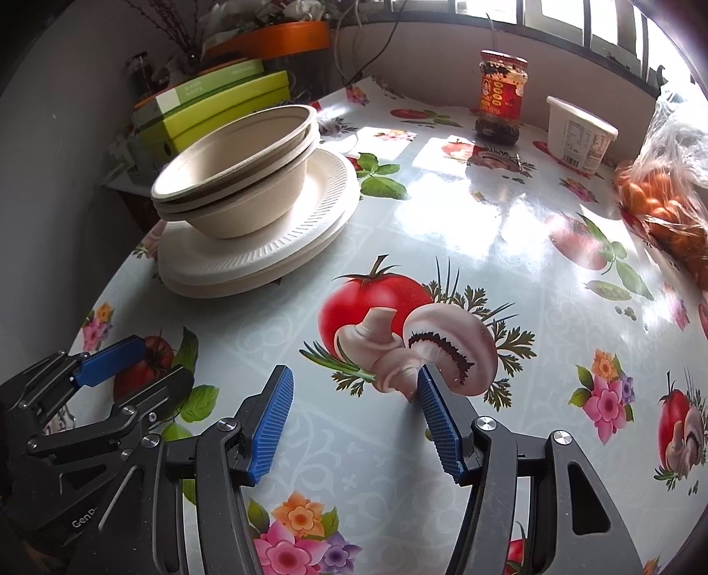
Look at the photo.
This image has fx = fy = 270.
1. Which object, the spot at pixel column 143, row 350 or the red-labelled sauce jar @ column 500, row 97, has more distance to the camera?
red-labelled sauce jar @ column 500, row 97
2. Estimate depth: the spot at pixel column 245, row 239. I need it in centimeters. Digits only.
17.9
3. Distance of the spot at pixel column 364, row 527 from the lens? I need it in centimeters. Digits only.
8.7
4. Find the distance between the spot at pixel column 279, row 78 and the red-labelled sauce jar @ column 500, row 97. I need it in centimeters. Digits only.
40.7
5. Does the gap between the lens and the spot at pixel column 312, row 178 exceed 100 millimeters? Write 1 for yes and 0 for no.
1
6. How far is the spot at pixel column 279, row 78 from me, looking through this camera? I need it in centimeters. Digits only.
38.8
